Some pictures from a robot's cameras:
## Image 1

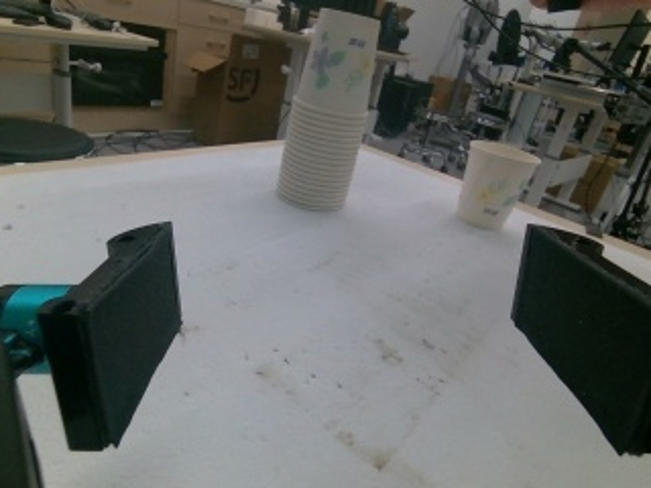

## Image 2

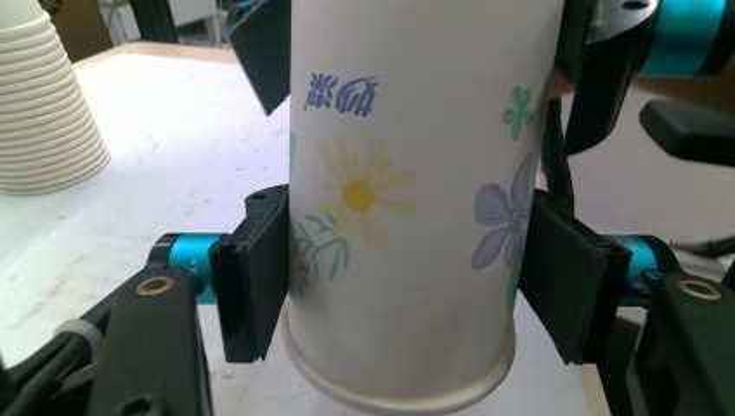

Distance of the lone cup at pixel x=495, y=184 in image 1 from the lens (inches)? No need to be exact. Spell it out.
Eighteen inches
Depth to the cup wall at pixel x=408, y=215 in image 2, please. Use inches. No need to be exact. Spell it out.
Three inches
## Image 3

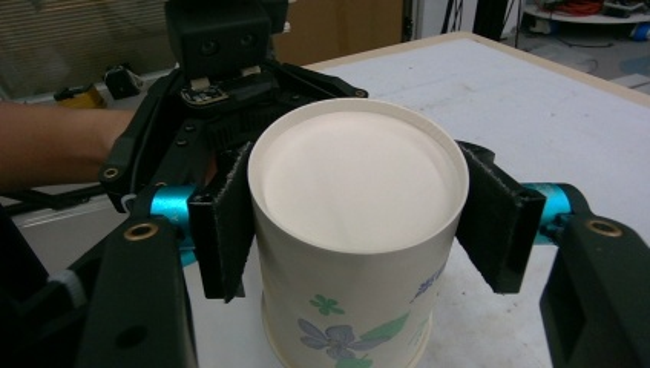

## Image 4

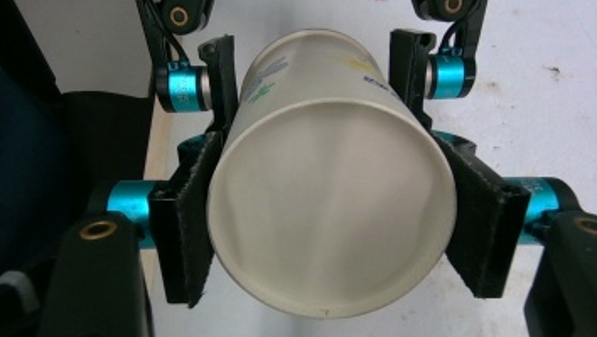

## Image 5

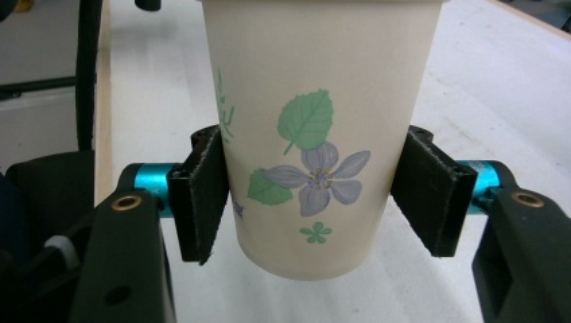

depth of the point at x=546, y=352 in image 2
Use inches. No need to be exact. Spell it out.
Seven inches
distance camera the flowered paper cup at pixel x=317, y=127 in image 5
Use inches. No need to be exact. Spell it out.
Three inches
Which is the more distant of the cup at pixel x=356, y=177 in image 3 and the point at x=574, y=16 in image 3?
The point at x=574, y=16 in image 3
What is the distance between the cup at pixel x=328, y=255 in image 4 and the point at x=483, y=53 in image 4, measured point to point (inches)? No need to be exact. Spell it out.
Nine inches
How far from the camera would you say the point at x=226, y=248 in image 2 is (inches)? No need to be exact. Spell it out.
Three inches
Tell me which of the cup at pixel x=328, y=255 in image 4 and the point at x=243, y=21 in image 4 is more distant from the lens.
The point at x=243, y=21 in image 4
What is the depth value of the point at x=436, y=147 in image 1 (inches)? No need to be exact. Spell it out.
One hundred forty-nine inches
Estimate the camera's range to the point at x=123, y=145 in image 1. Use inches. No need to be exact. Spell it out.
Ninety-seven inches
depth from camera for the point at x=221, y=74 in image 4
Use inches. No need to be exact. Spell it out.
Four inches
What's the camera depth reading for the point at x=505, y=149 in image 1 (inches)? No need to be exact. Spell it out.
Twenty inches
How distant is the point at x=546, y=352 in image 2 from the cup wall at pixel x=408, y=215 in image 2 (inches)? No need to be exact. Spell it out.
Six inches
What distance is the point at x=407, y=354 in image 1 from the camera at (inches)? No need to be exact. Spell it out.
Ten inches
